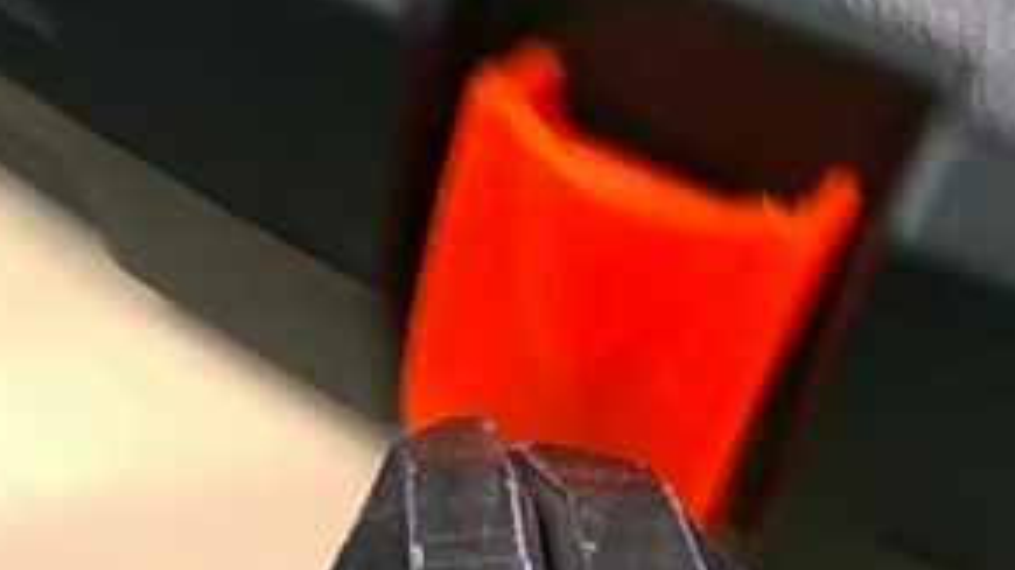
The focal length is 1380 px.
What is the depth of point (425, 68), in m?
0.111
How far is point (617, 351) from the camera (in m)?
0.109
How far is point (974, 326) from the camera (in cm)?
9.4
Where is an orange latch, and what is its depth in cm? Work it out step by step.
Pixel: (617, 309)
Endpoints: (435, 217), (782, 365)
Span in the image = sqrt((782 - 435)^2 + (365 - 217)^2) = 377 px
True span ≈ 3.1 cm
Depth = focal length * true span / span in the image = 1380 * 3.1 / 377 = 11.3 cm
